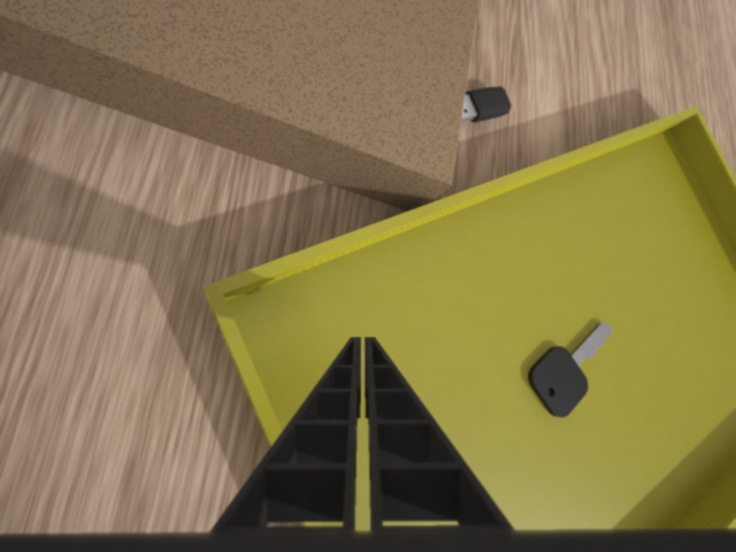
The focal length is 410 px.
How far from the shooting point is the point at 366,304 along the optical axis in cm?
17.1

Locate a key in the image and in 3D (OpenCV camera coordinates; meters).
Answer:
(565, 373), at (0.093, 0.046, 0.193)

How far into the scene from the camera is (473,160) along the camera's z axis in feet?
0.691

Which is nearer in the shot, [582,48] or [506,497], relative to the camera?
[506,497]

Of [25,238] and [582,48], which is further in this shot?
[582,48]

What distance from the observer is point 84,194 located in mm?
147

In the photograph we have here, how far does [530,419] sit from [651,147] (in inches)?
7.62

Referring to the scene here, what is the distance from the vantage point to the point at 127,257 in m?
0.147

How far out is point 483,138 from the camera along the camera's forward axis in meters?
0.216

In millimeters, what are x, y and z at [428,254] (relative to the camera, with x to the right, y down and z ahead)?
(28, -10, 186)

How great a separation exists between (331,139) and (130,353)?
103 mm

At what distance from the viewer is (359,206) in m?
0.183

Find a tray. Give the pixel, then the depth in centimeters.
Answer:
[520,301], 19.7 centimeters

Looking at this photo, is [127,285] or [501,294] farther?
[501,294]

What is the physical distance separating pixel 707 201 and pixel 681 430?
0.488ft

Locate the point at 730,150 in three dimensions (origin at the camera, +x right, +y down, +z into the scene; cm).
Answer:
(25.9, -9.0, 29.2)

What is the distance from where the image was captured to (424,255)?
18.5 centimetres

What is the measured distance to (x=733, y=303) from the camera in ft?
0.822

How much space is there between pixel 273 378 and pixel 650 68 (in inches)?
12.58

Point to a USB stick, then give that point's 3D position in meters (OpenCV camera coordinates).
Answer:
(485,104), at (0.061, -0.088, 0.210)
